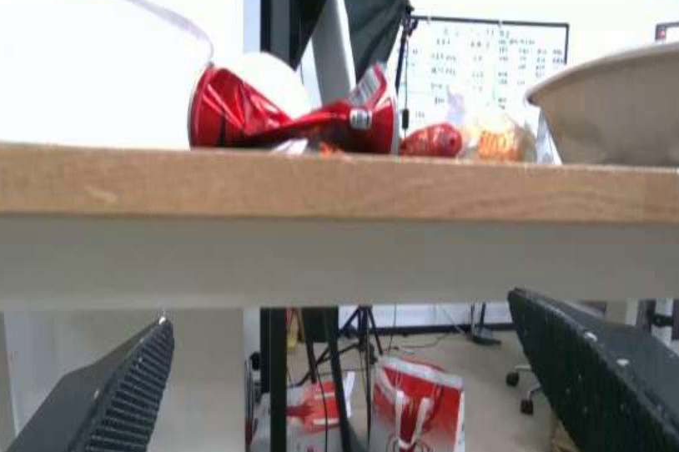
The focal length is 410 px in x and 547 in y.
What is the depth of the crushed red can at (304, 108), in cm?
25.5
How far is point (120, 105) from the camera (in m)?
0.287
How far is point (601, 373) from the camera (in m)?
0.084
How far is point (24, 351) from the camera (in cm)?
76.5
